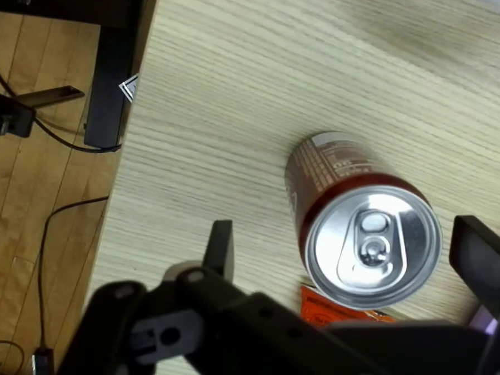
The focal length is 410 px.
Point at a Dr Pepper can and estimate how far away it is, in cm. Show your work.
Pixel: (370, 241)
Edge pixels: (310, 275), (393, 175)
Span in the image = sqrt((393 - 310)**2 + (275 - 175)**2) = 130 px
Real span ~ 5.2 cm
Depth = focal length * real span / span in the image = 410 * 5.2 / 130 = 16.4 cm
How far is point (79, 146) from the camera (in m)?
0.987
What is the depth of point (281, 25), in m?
0.229
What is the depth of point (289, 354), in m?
0.076
